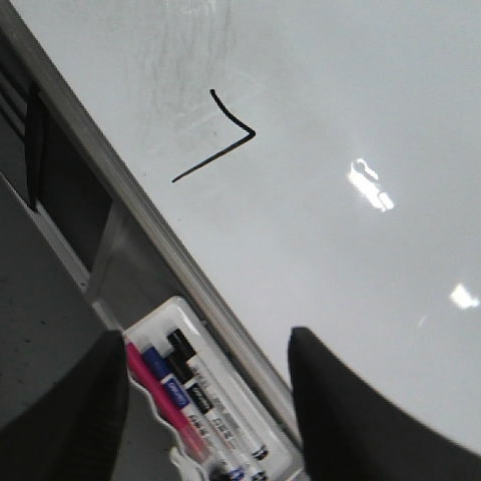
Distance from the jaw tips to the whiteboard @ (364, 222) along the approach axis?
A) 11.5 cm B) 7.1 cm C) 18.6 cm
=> C) 18.6 cm
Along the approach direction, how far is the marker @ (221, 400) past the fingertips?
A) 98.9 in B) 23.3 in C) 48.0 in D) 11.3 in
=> D) 11.3 in
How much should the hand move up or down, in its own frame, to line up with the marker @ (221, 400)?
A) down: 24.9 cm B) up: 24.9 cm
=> A) down: 24.9 cm
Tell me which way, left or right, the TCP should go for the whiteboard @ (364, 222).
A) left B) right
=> B) right
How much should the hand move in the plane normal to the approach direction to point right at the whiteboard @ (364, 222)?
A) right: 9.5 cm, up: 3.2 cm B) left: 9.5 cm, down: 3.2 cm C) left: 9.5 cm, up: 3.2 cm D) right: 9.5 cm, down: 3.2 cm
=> D) right: 9.5 cm, down: 3.2 cm
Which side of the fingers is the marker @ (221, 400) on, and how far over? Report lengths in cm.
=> right: 1.2 cm
